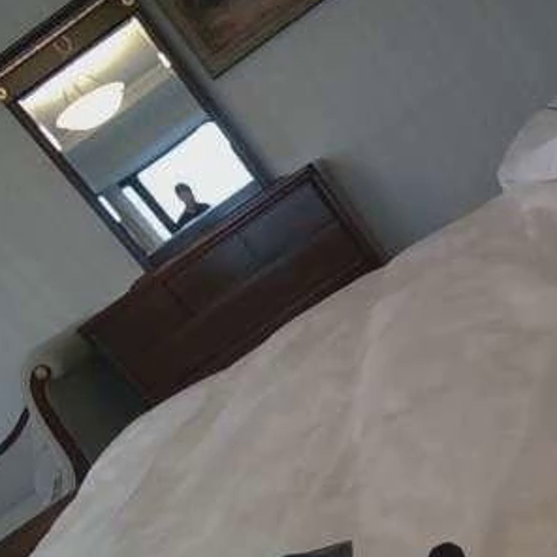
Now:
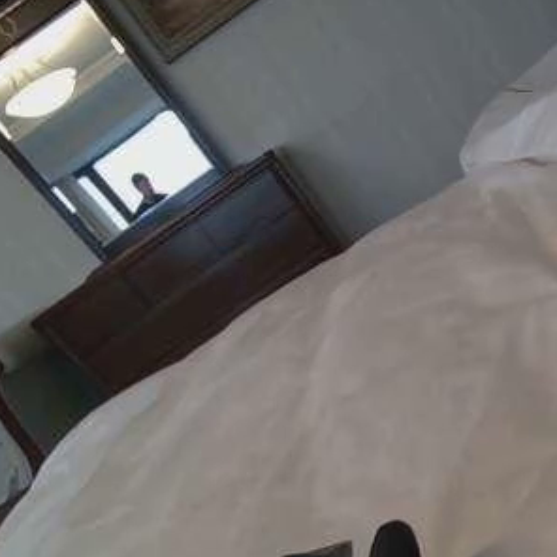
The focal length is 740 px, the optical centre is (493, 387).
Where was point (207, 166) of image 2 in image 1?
[248, 178]
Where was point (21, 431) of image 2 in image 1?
[66, 436]
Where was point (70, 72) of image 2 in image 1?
[119, 86]
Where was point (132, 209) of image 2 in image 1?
[175, 219]
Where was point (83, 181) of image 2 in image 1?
[128, 191]
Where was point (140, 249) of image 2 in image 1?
[183, 259]
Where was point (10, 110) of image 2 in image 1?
[60, 123]
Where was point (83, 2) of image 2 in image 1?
[134, 20]
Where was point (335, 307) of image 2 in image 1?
[377, 323]
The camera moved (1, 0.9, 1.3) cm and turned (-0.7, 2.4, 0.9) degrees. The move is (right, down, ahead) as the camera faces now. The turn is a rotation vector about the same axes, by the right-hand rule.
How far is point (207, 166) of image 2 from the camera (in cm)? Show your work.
Same point in image 1: (248, 178)
Lens distortion: small
Corrected for the turn = (248, 178) rotated by (0.7, -2.4, -0.9) degrees = (209, 169)
Disparity in y = 169 - 166 = 3 px, too small to triangulate
Depth by eye ~ 319.7 cm
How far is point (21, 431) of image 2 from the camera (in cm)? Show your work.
Same point in image 1: (66, 436)
Lens distortion: small
Corrected for the turn = (66, 436) rotated by (0.7, -2.4, -0.9) degrees = (25, 435)
Disparity in x = 25 - 21 = 4 px, too small to triangulate
Depth by eye ~ 271.8 cm
